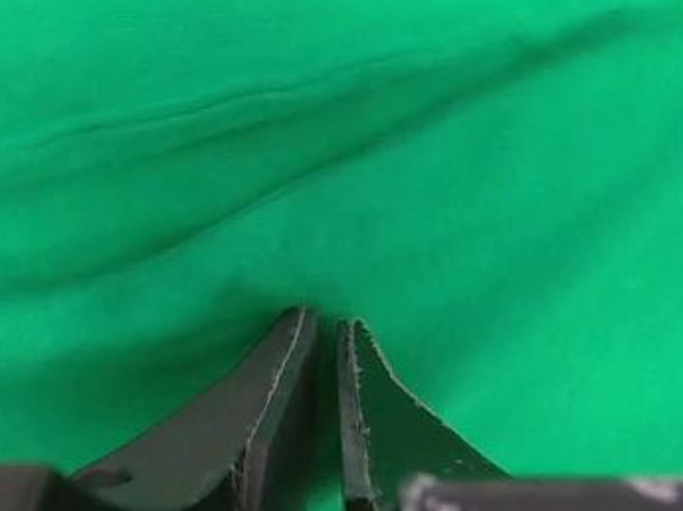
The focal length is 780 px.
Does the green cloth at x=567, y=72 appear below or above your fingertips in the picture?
The green cloth at x=567, y=72 appears above the fingertips in the picture.
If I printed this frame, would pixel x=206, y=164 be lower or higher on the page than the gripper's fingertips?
In the frame, pixel x=206, y=164 appears higher than the gripper's fingertips.
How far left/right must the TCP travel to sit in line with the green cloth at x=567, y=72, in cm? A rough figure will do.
Close to 5 cm to the right.
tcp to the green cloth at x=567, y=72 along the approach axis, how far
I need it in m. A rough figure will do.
Still 0.04 m.
